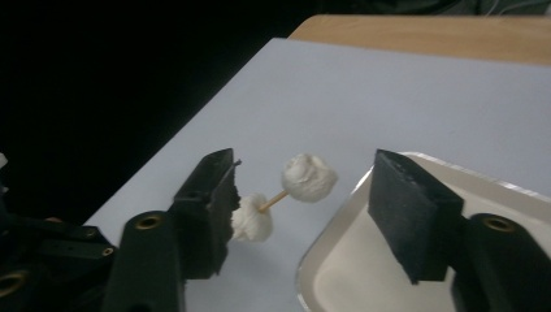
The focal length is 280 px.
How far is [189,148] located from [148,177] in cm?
7.5

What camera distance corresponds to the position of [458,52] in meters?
0.324

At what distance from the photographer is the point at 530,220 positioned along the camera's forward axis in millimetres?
183

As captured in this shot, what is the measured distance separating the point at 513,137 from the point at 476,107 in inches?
1.67

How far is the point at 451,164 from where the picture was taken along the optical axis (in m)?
0.213

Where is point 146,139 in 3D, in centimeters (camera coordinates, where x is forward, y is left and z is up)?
(76.8, 35.1, 4.4)

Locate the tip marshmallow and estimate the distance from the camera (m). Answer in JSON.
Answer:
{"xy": [308, 177], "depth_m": 0.108}

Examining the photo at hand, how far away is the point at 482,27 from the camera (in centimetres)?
33.0

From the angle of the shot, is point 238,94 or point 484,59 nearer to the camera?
point 484,59

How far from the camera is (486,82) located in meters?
0.262

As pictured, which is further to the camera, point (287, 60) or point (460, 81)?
point (287, 60)

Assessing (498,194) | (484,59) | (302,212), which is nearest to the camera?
(498,194)

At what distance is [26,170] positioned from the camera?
0.671 metres

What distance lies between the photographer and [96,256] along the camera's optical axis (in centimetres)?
17.0

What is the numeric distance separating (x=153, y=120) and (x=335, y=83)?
569 millimetres

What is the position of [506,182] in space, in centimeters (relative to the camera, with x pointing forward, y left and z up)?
(18.9, -15.6, -1.8)

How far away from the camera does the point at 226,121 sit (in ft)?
1.370

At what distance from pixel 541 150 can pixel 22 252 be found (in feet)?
1.151
